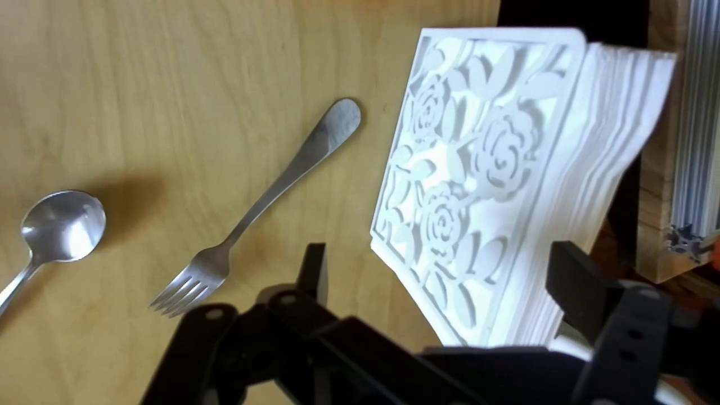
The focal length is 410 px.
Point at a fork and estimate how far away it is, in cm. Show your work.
Pixel: (201, 277)
Endpoints: (167, 314), (357, 106)
Size in the image = sqrt((357 - 167)**2 + (314 - 106)**2) = 282 px
True size ~ 20.6 cm
Distance from the camera = focal length * true size / size in the image = 410 * 20.6 / 282 = 30.0 cm
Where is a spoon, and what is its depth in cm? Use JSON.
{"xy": [63, 223], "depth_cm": 25.1}
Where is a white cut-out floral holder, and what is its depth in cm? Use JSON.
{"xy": [521, 136], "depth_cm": 17.4}
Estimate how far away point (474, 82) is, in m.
0.210
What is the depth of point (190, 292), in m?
0.292
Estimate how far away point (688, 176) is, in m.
0.400
